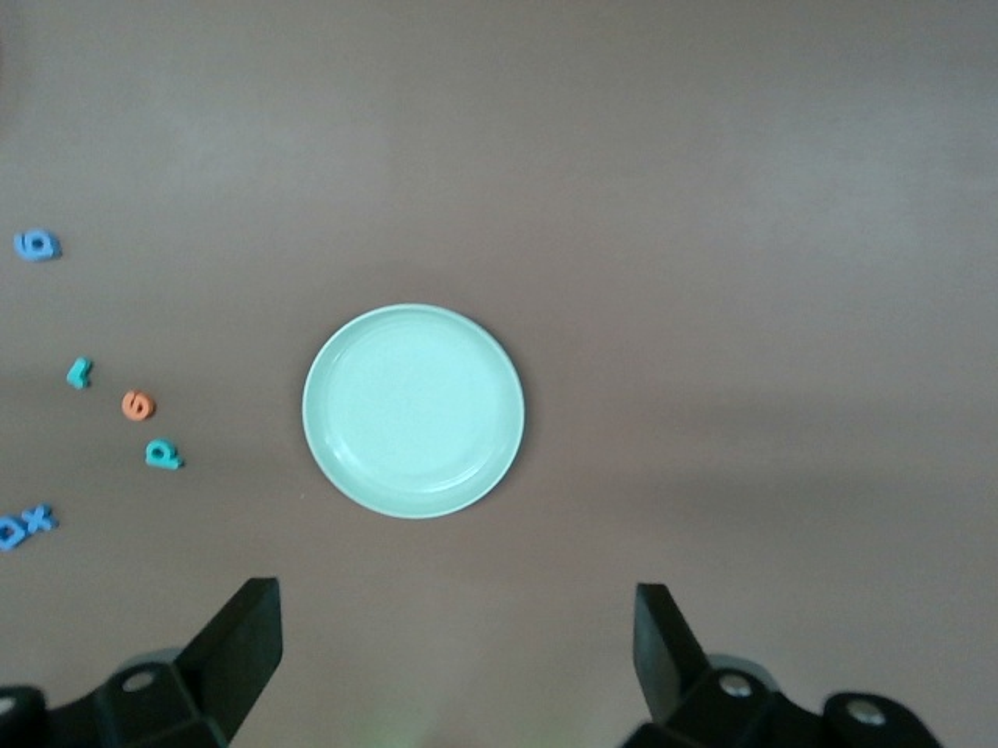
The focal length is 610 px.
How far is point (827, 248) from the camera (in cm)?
52.7
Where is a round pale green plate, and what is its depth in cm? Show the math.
Location: (414, 393)
Opposite edges: (303, 411), (523, 411)
Size in the image = 523 − 303 = 220 px
Real size ≈ 19.9 cm
Distance = focal length × real size / size in the image = 610 × 19.9 / 220 = 55.2 cm
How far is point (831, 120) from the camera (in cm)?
50.5
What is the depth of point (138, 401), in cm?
56.7
